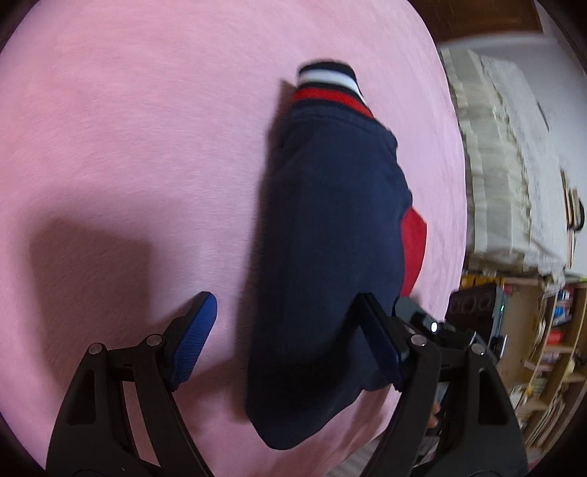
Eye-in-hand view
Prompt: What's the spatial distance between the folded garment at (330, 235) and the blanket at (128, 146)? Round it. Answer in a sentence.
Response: The folded garment at (330, 235) and the blanket at (128, 146) are 11 cm apart.

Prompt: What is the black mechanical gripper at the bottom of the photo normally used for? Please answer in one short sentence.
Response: It is normally used for grasping and moving objects.

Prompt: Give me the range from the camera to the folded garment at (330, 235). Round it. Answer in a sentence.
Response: The estimated depth of the folded garment at (330, 235) from the camera is 12 cm.

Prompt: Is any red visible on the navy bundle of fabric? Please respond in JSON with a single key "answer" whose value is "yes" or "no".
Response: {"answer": "yes"}

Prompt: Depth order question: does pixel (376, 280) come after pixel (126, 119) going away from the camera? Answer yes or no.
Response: yes

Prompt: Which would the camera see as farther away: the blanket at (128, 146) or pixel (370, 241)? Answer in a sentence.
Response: Comparing how far the blanket at (128, 146) and pixel (370, 241) are from the camera, the farther is pixel (370, 241).

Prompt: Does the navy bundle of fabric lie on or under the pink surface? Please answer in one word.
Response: On

